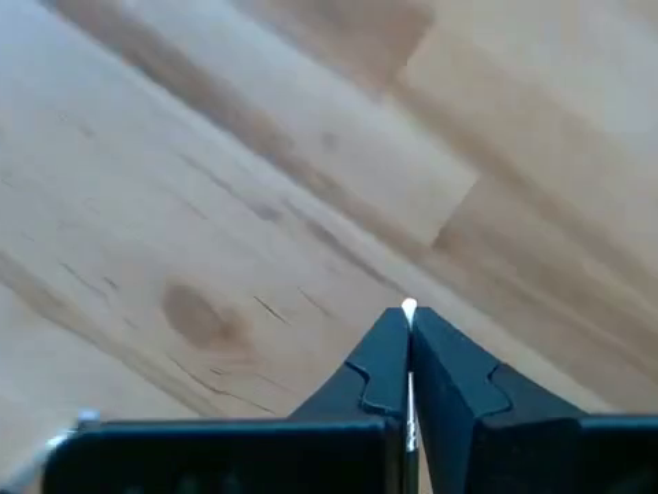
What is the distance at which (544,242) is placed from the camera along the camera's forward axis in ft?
0.537

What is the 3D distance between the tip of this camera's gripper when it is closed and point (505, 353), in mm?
75

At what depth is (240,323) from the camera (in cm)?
17.2

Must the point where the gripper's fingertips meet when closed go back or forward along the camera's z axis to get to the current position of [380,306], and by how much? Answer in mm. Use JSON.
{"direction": "forward", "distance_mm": 60}

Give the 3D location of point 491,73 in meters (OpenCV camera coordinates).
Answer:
(0.064, -0.068, 0.169)

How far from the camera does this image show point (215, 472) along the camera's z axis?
0.116 feet

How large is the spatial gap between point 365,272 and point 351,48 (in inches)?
3.45

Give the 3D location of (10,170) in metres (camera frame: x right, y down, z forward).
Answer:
(-0.122, -0.029, 0.182)

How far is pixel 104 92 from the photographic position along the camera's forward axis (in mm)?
181

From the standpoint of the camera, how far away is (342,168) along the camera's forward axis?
0.172 m

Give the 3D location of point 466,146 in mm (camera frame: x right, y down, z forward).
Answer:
(54, -39, 168)

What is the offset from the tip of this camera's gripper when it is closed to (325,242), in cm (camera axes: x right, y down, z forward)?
(-2.2, -2.1, 6.3)

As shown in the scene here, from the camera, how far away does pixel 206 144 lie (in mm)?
177

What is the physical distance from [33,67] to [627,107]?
23.3 cm

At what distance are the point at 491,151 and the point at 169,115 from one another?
0.126 m

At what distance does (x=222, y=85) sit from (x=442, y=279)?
0.113 m

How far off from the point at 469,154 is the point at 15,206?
6.91 inches

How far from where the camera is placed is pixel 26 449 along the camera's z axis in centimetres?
17.6

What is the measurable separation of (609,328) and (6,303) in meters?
0.230

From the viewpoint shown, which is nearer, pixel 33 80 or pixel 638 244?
pixel 638 244

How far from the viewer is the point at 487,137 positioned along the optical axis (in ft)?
0.550

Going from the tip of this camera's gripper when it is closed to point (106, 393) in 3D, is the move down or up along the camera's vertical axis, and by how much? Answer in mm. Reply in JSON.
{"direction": "down", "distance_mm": 36}

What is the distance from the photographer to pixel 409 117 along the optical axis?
171mm
